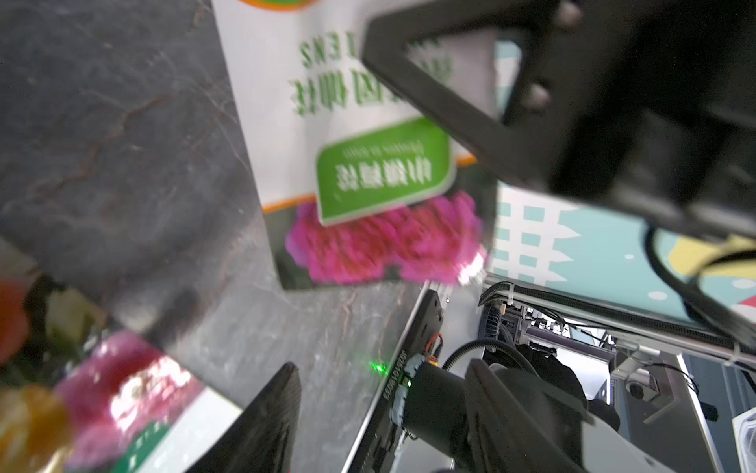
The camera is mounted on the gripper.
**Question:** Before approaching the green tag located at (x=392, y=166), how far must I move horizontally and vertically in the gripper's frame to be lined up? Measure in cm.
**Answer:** 0.5 to the right, then 6.2 up

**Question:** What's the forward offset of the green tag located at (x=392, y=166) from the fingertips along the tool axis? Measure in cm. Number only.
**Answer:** 4.3

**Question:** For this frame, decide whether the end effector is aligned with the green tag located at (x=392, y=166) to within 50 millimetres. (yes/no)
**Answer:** no

